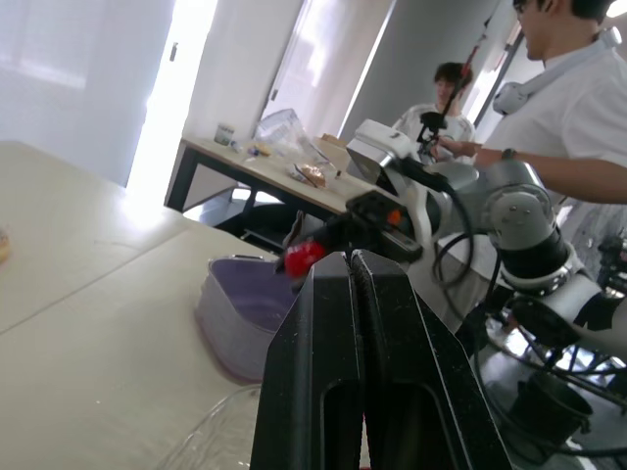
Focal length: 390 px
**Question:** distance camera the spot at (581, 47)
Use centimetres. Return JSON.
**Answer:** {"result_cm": 89.8}

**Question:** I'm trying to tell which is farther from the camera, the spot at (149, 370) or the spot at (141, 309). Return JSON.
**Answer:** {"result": "spot at (141, 309)"}

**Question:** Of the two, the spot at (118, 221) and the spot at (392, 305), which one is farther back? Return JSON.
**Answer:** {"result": "spot at (118, 221)"}

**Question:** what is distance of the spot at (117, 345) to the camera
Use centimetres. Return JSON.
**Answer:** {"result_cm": 36.8}

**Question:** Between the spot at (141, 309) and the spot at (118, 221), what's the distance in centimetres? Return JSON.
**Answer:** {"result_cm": 22.8}

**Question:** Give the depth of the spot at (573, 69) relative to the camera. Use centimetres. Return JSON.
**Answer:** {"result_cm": 88.8}

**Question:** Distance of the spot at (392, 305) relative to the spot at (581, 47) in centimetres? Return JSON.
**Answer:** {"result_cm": 113.1}

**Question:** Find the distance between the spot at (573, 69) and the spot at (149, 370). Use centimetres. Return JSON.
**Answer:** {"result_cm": 106.1}

